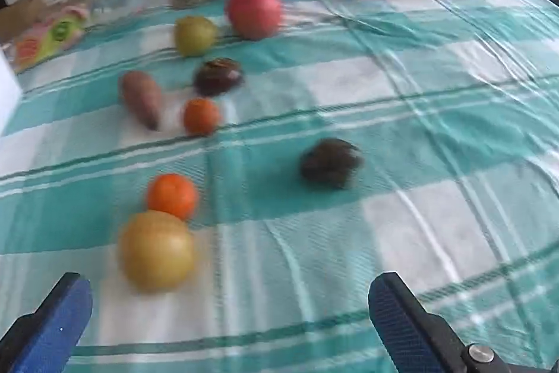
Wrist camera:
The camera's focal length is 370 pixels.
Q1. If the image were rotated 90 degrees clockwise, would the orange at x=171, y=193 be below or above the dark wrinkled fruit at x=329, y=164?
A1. Above.

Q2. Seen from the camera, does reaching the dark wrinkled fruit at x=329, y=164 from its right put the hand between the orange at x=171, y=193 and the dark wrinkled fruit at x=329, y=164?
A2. No.

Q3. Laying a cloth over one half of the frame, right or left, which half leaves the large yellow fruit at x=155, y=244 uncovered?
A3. Right.

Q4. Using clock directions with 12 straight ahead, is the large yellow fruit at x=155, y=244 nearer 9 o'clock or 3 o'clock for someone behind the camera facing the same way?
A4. 9 o'clock.

